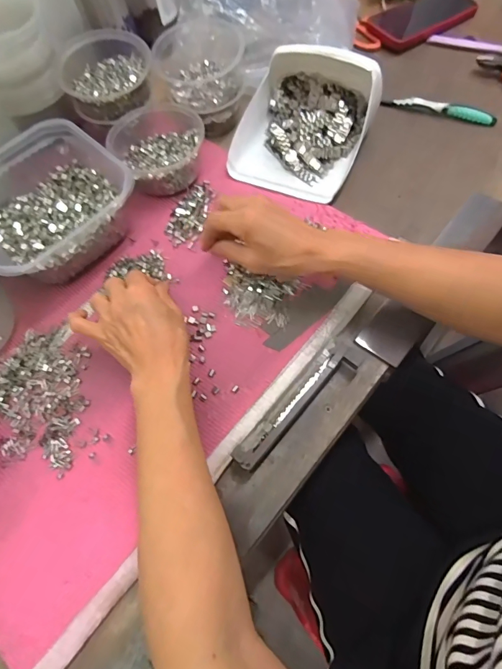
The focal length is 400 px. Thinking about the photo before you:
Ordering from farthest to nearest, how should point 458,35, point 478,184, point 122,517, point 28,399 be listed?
point 458,35, point 478,184, point 28,399, point 122,517

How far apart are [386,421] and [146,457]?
1.263 feet

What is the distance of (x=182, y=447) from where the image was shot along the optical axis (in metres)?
0.305

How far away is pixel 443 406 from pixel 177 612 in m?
0.438

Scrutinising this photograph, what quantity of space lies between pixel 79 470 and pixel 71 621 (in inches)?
4.62

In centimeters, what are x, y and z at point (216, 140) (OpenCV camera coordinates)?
(-4.9, -27.4, 55.9)

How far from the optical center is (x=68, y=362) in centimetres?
41.6

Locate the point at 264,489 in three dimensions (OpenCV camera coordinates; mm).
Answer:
(13, 143, 365)

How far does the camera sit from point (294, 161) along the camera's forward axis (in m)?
0.494

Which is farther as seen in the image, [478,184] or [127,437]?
[478,184]

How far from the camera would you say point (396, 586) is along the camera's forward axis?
468mm

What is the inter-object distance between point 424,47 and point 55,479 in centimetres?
73.9

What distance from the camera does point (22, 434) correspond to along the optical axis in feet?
1.275

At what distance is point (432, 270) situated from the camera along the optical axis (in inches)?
13.42

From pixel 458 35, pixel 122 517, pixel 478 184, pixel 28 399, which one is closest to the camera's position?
pixel 122 517

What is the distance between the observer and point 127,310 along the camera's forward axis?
14.21 inches

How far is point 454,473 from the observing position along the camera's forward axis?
0.533m

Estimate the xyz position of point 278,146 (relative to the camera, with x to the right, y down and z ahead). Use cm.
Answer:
(3.5, -24.0, 50.4)

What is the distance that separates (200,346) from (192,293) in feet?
0.216

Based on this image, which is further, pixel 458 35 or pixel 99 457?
pixel 458 35

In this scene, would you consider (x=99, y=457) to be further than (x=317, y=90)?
No

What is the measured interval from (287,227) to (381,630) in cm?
44.1

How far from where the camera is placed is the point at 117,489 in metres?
0.361
